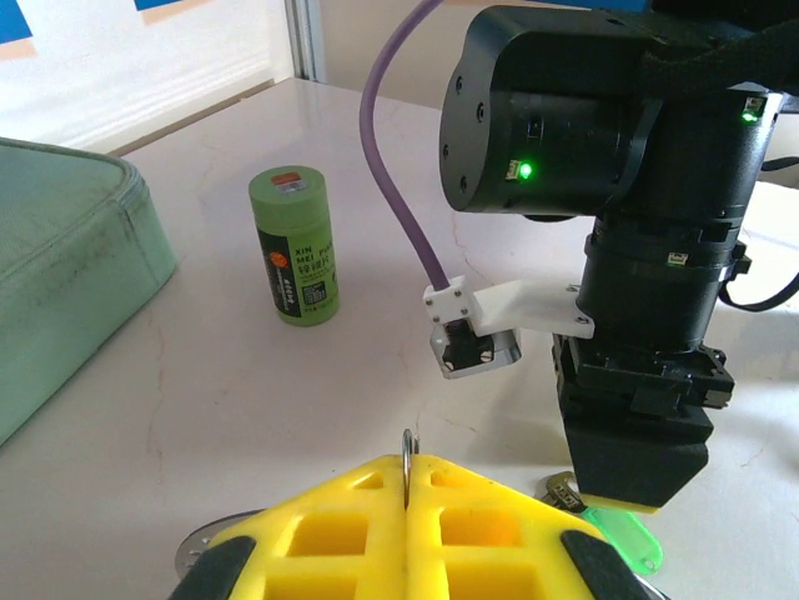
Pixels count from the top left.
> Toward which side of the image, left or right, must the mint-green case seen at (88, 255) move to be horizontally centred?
Right.
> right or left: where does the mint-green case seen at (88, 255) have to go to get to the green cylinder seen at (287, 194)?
Right.
